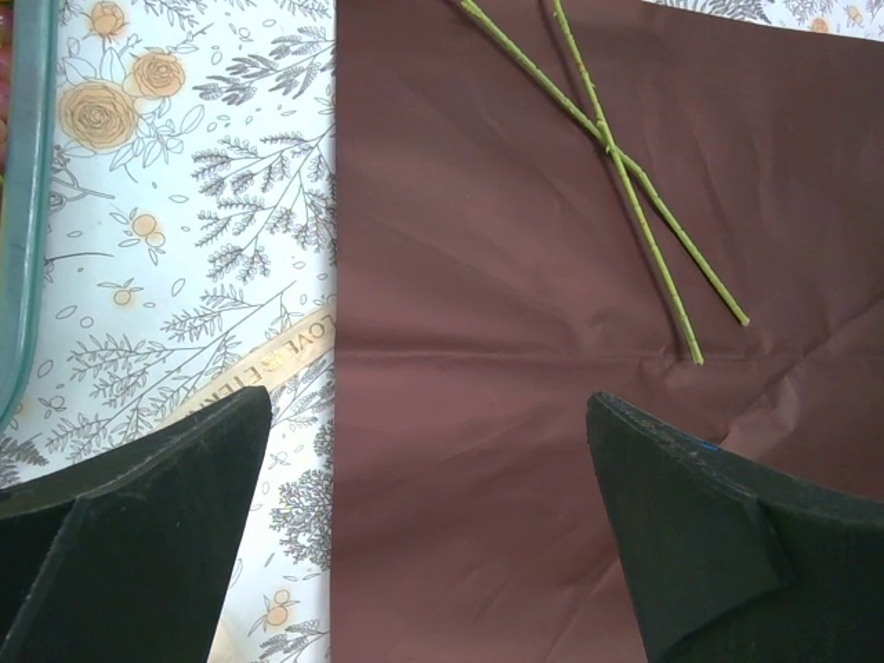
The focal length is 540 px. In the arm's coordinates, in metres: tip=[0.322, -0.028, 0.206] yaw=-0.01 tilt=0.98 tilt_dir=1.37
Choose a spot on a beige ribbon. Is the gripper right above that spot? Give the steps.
Beige ribbon: pixel (268, 366)
Going straight down, the gripper lands at: (346, 389)
Error right in the image ≈ -0.045 m
Error up in the image ≈ 0.013 m
Image right, in the arm's axes = (cos(yaw), sin(yaw)) = (cos(-0.01), sin(-0.01)) = (1.000, -0.010)
Image up, in the arm's axes = (-sin(yaw), cos(yaw)) = (0.010, 1.000)
Move = error right · image right + error up · image up = -0.045 · (1.000, -0.010) + 0.013 · (0.010, 1.000) = (-0.045, 0.013) m
New position = tip + move = (0.322, -0.028) + (-0.045, 0.013) = (0.277, -0.015) m
Length of the move = √((-0.045)² + 0.013²) = 0.047 m
Lined up (within 0.02 m)? 0.047 ≥ 0.02, so no
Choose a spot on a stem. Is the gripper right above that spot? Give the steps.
Stem: pixel (732, 304)
Going straight down, the gripper lands at: (346, 389)
Error right in the image ≈ 0.288 m
Error up in the image ≈ 0.064 m
Image right, in the arm's axes = (cos(yaw), sin(yaw)) = (cos(-0.01), sin(-0.01)) = (1.000, -0.010)
Image up, in the arm's axes = (-sin(yaw), cos(yaw)) = (0.010, 1.000)
Move = error right · image right + error up · image up = 0.288 · (1.000, -0.010) + 0.064 · (0.010, 1.000) = (0.289, 0.061) m
New position = tip + move = (0.322, -0.028) + (0.289, 0.061) = (0.611, 0.033) m
Length of the move = √(0.289² + 0.061²) = 0.295 m
Lined up (within 0.02 m)? 0.295 ≥ 0.02, so no
